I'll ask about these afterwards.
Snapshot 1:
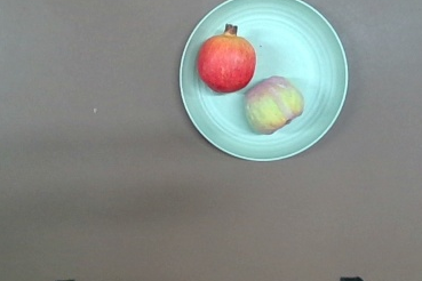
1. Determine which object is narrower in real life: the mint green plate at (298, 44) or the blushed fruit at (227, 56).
The blushed fruit.
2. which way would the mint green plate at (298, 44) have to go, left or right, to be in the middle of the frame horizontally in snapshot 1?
Left.
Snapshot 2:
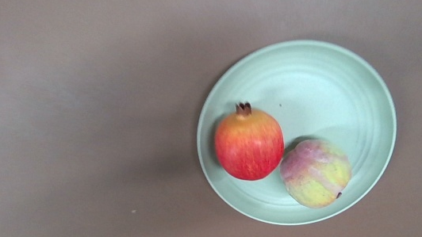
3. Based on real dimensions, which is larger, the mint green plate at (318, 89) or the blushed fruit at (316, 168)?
The mint green plate.
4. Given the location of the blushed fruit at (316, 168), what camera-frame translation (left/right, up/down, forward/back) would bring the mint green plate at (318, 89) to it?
Left 9 millimeters, down 90 millimeters, back 25 millimeters.
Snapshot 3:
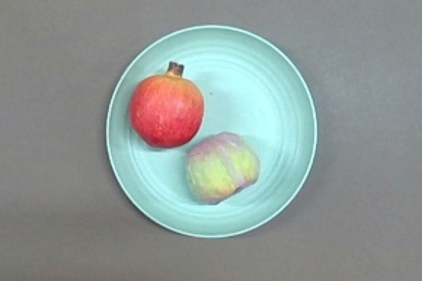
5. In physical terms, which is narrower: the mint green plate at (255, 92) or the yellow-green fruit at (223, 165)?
The yellow-green fruit.
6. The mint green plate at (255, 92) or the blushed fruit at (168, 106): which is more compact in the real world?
The blushed fruit.
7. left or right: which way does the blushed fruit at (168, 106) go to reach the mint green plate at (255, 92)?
Right.
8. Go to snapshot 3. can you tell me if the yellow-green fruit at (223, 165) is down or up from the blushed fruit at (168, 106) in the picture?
Down.
